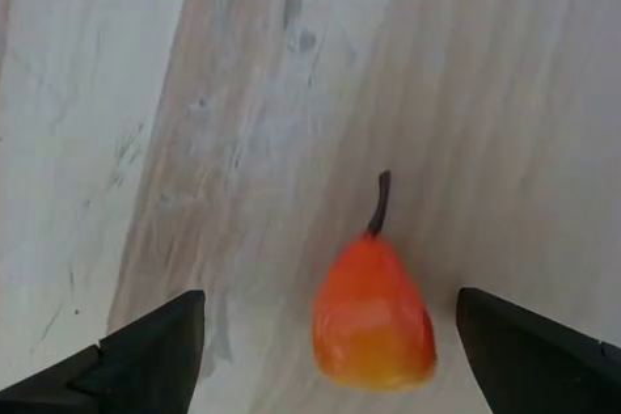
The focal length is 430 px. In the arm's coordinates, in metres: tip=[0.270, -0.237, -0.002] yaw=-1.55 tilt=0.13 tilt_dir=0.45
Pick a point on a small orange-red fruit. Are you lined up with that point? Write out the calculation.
Small orange-red fruit: at (371, 316)
Going straight down, the gripper lands at: (329, 303)
Gap right in the image ≈ 0.008 m
Gap up in the image ≈ 0.006 m, ignoring height (the point only appears below the landing spot because of the viewpoint)
Image right, in the arm's axes = (cos(yaw), sin(yaw)) = (cos(-1.55), sin(-1.55)) = (0.021, -1.000)
Image up, in the arm's axes = (-sin(yaw), cos(yaw)) = (1.000, 0.021)
Move = gap right × image right + gap up × image up = 0.008 × (0.021, -1.000) + 0.006 × (1.000, 0.021) = (0.006, -0.008) m
Target = tip + move = (0.270, -0.237) + (0.006, -0.008) = (0.276, -0.245) m
Distance to move = √(0.006² + (-0.008)²) = 0.010 m
Lined up (within 0.02 m)? 0.010 < 0.02, so yes
